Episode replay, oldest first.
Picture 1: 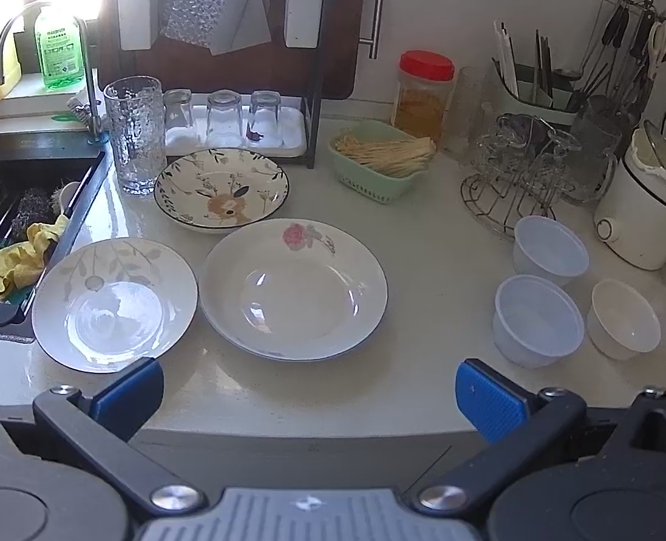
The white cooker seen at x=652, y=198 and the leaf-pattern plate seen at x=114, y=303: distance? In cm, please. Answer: The white cooker seen at x=652, y=198 and the leaf-pattern plate seen at x=114, y=303 are 74.6 centimetres apart.
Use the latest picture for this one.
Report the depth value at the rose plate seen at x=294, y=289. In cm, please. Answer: The photo places the rose plate seen at x=294, y=289 at a depth of 51.1 centimetres.
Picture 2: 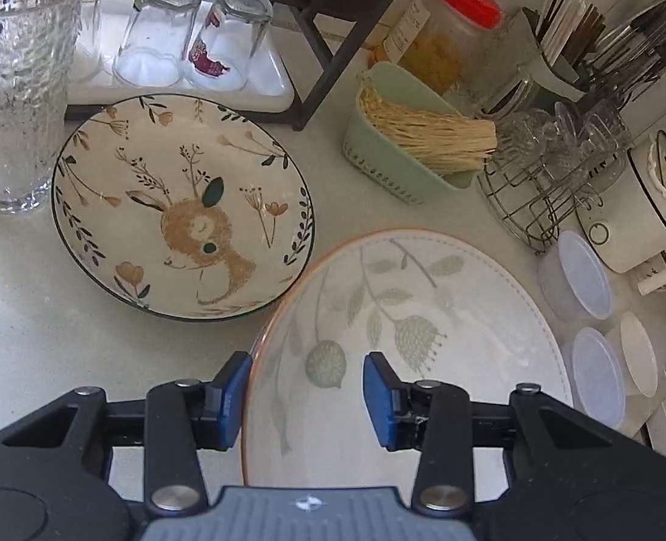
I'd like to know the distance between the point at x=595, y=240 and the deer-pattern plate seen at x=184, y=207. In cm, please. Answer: distance from the point at x=595, y=240 to the deer-pattern plate seen at x=184, y=207 is roughly 59.5 centimetres
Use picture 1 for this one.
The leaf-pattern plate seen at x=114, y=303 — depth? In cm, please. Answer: As far as I can tell, the leaf-pattern plate seen at x=114, y=303 is 46.3 centimetres from the camera.
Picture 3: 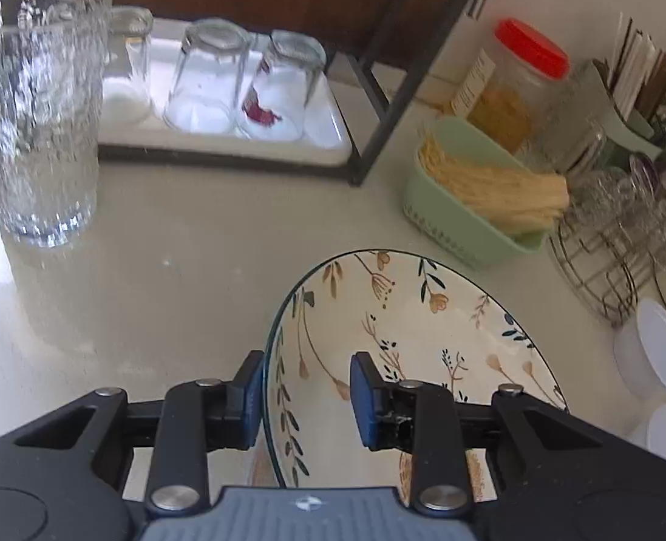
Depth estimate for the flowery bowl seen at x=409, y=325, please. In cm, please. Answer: Relative to the camera, the flowery bowl seen at x=409, y=325 sits at a depth of 23.8 centimetres.
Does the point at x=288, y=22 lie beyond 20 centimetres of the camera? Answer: yes
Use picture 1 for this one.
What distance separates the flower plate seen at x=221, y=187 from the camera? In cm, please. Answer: The flower plate seen at x=221, y=187 appears at a camera distance of 62.2 centimetres.
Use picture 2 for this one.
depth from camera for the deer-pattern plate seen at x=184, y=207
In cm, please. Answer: The deer-pattern plate seen at x=184, y=207 sits 30.4 centimetres from the camera.
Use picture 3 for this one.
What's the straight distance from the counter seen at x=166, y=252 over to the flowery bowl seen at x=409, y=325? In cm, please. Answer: The estimated distance from the flowery bowl seen at x=409, y=325 to the counter seen at x=166, y=252 is 16.1 centimetres.
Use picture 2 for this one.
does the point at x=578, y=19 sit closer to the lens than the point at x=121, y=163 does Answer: no
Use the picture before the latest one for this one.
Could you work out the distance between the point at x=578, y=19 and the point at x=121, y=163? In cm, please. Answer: Going straight from the point at x=578, y=19 to the point at x=121, y=163 covers 51.8 centimetres.
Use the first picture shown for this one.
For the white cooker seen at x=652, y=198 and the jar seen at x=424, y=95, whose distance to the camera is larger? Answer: Comparing how far the white cooker seen at x=652, y=198 and the jar seen at x=424, y=95 are from the camera, the farther is the jar.
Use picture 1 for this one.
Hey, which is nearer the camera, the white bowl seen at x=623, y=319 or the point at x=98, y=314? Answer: Comparing the white bowl seen at x=623, y=319 with the point at x=98, y=314, the nearer to the camera is the point at x=98, y=314.
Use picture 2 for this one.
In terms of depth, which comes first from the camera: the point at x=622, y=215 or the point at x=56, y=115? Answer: Of the point at x=622, y=215 and the point at x=56, y=115, the shallower in depth is the point at x=56, y=115.
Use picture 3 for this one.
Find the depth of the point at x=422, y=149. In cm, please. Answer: Along the camera's viewing axis, the point at x=422, y=149 is 36.4 centimetres out.
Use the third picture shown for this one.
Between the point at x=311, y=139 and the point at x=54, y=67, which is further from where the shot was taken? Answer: As for the point at x=54, y=67 and the point at x=311, y=139, the farther away is the point at x=311, y=139.
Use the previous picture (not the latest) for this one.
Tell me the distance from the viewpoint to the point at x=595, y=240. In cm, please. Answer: Looking through the camera, the point at x=595, y=240 is about 61.7 centimetres away.
